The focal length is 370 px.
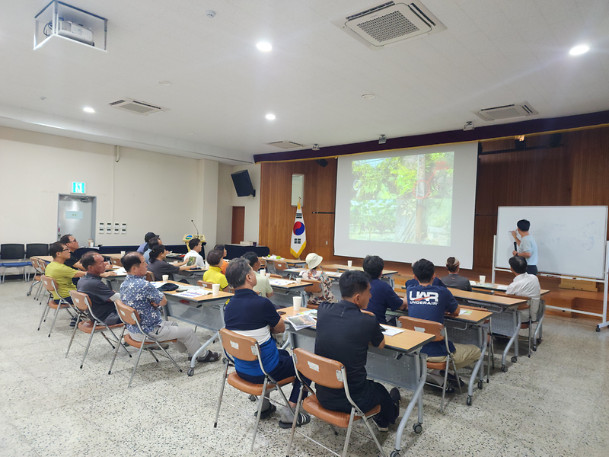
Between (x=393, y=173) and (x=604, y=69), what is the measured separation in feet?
14.9

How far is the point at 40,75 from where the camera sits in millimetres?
5621

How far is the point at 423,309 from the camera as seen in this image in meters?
3.12

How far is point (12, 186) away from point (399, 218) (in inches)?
351

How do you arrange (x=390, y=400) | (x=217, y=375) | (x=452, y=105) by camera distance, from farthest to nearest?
(x=452, y=105), (x=217, y=375), (x=390, y=400)

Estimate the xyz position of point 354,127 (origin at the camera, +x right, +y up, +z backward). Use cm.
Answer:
(108, 219, -802)

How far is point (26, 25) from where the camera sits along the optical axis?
4.17m

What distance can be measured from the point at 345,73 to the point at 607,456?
4.79 meters

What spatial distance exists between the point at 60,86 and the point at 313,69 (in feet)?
14.0

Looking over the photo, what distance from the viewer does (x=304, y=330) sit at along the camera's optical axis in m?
2.81

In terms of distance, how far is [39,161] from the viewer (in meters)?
8.73

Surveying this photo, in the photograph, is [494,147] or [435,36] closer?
[435,36]

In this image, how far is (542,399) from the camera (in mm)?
3238

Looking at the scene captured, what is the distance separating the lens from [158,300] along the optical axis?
11.3ft

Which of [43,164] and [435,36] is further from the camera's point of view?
[43,164]

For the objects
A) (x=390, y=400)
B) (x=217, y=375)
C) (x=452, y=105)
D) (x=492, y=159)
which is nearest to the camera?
(x=390, y=400)

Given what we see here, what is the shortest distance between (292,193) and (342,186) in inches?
80.9

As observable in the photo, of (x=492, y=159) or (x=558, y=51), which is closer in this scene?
(x=558, y=51)

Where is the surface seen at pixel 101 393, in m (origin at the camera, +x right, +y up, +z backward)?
(-1.72, -1.40, -3.14)

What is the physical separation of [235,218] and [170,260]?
4823mm

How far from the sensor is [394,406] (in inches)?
98.2

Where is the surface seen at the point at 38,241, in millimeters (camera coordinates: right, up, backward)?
(-6334, -299, -8805)

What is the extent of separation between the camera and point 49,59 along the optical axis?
16.5 feet
